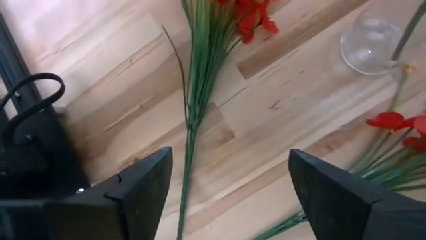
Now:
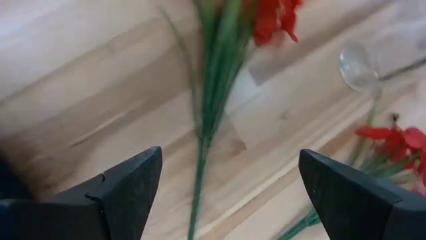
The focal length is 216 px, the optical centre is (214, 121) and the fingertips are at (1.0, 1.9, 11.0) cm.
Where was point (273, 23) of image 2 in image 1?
[251, 20]
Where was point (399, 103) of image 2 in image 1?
out of view
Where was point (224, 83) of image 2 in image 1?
[206, 81]
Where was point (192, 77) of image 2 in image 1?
[184, 78]
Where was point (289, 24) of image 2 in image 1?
[265, 18]
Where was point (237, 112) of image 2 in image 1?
[227, 103]
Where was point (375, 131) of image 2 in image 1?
[395, 121]
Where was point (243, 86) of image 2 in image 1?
[232, 80]
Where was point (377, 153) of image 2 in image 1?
[398, 145]
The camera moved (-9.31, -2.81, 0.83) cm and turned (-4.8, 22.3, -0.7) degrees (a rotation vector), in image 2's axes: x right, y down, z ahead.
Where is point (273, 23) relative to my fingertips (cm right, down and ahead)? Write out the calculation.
Same point in image 1: (251, 20)
Lens distortion: small
Corrected for the turn = (251, 20) rotated by (4.8, -22.3, 0.7) degrees = (167, -4)
Parallax in x = 167 − 273 = -106 px
Pixels from centre = 167 − 214 = -47 px
Depth = (focal length × move right − pixels from centre × move ahead) ÷ parallax = (216 × (-9.31) − (-47) × 0.83) ÷ (-106) = (-2010.96 − (-39.01)) ÷ (-106) = -1971.95 ÷ (-106) = 18.6 cm
Right of the camera = (x − centre x) × depth ÷ focal length = (273 − 214) × 18.6 ÷ 216 = 5.1 cm
Down from the camera = (y − centre y) × depth ÷ focal length = (23 − 121) × 18.6 ÷ 216 = -8.4 cm
From the fingertips = (right, down, depth) − fingertips = (5.1, -8.4, 18.6) − (1.0, 1.9, 11.0) = (4.1, -10.3, 7.6) cm
If I closed now, would that point be between the fingertips? no
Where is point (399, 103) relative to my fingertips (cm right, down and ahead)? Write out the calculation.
Same point in image 1: out of view, so can't triangulate
Depth by eye ≈ 24.4 cm
Right of the camera ≈ 21.1 cm
Down from the camera ≈ -2.2 cm
From the fingertips = (right, down, depth) − fingertips = (21.1, -2.2, 24.4) − (1.0, 1.9, 11.0) = (20.1, -4.1, 13.4) cm
If I closed now, would that point be between the fingertips? no
